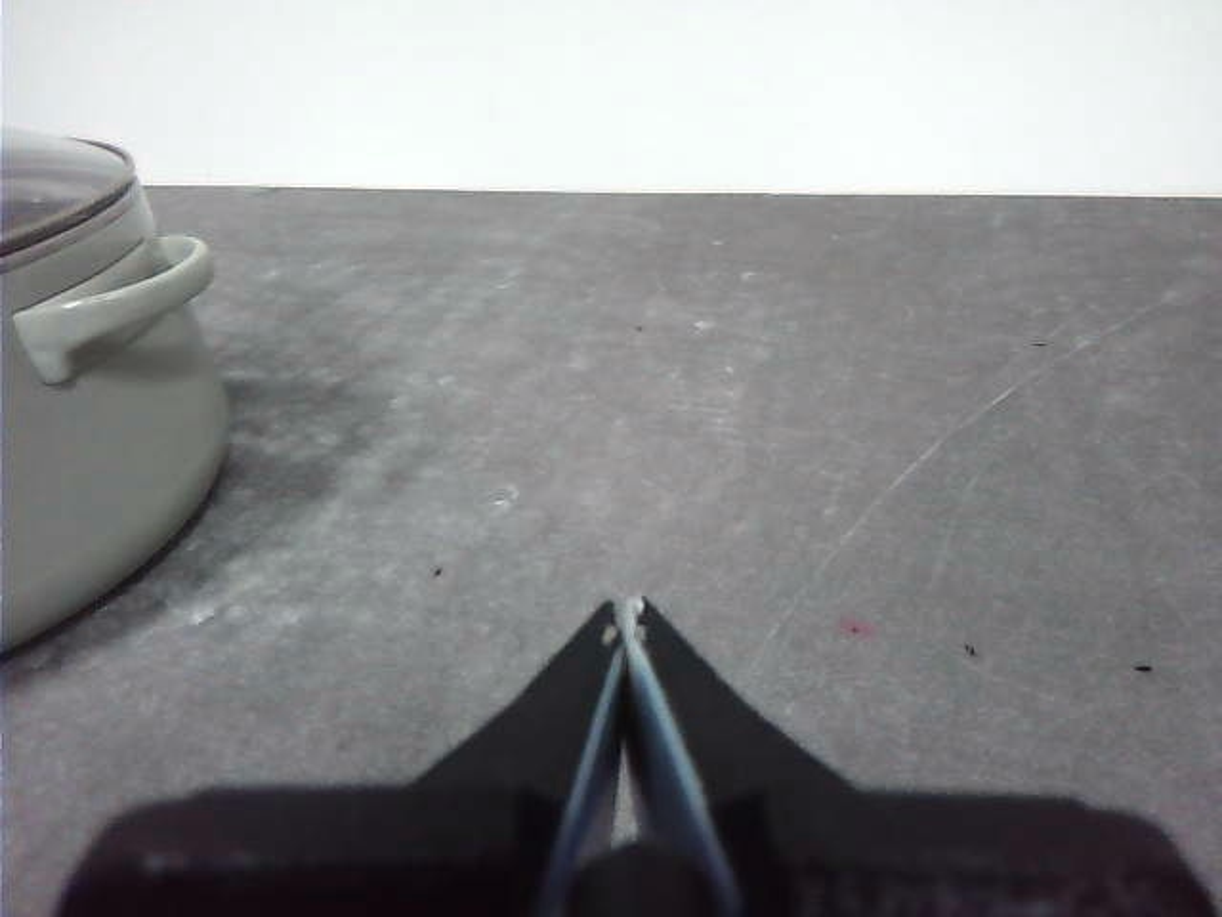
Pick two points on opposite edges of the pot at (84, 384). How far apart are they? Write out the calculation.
Real span ≈ 18.0 cm
Edge pixels: (114, 148), (114, 587)
Apparent span = 587 - 148 = 439 px
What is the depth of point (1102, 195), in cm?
68.7
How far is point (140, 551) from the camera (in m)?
0.322
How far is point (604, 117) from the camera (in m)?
0.744
